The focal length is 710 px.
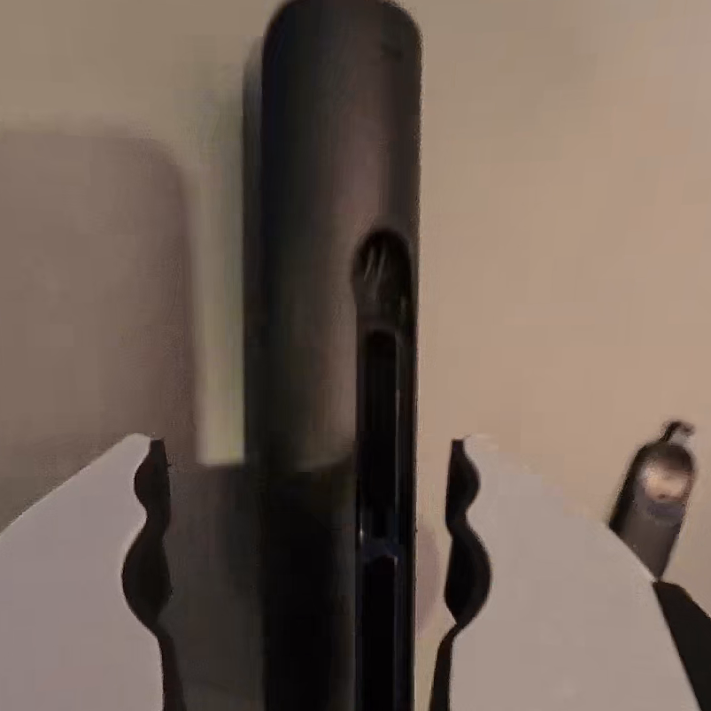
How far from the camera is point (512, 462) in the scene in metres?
0.119

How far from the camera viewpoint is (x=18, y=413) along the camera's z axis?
0.161 metres

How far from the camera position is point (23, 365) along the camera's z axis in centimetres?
16.3

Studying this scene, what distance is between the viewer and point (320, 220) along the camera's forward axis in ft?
0.488

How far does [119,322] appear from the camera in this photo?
0.558 ft

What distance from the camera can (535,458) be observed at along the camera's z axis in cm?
19.5

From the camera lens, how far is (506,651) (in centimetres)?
7.8

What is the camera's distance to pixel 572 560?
94mm

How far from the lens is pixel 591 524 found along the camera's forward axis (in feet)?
0.337

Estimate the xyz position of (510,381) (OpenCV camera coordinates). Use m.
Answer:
(0.041, 0.009, 0.196)
